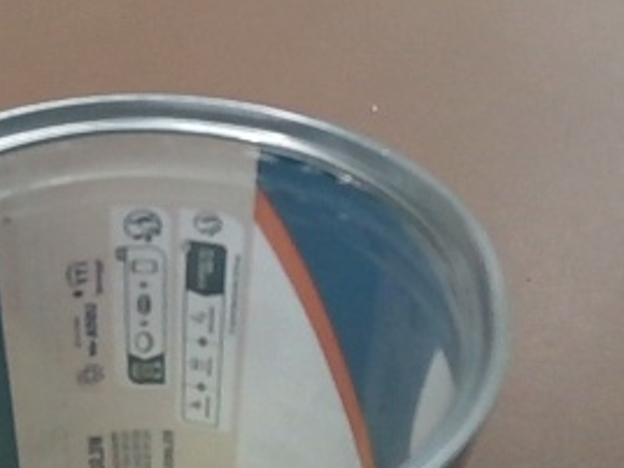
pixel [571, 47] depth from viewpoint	26.6 in
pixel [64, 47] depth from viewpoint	21.4 in
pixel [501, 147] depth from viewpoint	21.4 in
